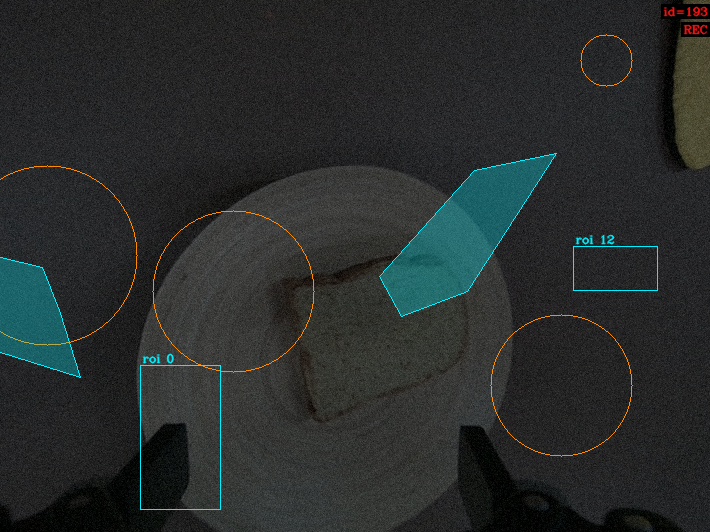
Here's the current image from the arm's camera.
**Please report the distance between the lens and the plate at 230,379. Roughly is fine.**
335 millimeters

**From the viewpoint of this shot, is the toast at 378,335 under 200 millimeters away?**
No

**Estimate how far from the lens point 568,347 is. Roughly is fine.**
489 millimeters

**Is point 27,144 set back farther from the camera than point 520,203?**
No

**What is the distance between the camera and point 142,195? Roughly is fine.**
317 millimeters

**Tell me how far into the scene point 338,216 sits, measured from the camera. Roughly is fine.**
339 millimeters

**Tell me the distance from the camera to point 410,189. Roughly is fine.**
346 millimeters

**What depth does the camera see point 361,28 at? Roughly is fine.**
361 millimeters

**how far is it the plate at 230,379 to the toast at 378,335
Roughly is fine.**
117 millimeters

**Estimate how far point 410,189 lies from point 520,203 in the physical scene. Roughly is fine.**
150 millimeters

